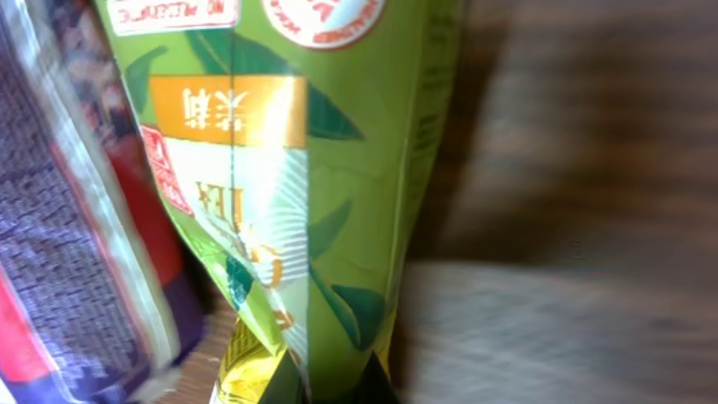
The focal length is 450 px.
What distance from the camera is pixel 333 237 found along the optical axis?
6.8cm

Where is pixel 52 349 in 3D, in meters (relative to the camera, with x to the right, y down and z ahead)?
(-0.076, 0.037, 0.104)

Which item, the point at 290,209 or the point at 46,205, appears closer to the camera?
the point at 290,209

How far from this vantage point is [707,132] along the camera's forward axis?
0.088m

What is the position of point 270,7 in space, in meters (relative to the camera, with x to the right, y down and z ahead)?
(-0.013, -0.028, 0.063)

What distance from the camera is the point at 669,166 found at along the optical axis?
91 mm

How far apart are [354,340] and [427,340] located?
56 millimetres

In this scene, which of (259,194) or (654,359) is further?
(654,359)

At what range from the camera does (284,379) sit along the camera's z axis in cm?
7.4

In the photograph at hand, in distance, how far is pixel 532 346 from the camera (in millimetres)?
112

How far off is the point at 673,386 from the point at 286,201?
0.098 m

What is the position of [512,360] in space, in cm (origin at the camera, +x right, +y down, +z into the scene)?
(3.9, 4.0, 11.5)

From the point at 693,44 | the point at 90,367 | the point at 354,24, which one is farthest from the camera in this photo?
the point at 90,367

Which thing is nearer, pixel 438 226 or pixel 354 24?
pixel 354 24

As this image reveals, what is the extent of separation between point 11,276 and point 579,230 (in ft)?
0.427

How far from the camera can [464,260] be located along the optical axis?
0.112 meters

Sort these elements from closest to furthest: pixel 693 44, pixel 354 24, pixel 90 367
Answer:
pixel 354 24 → pixel 693 44 → pixel 90 367

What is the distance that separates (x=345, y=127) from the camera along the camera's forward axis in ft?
0.214

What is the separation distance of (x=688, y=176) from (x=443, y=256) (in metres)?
0.052

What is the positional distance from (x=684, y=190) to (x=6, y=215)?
0.145 metres

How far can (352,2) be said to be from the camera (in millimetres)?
61

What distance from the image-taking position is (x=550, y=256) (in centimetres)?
10.4
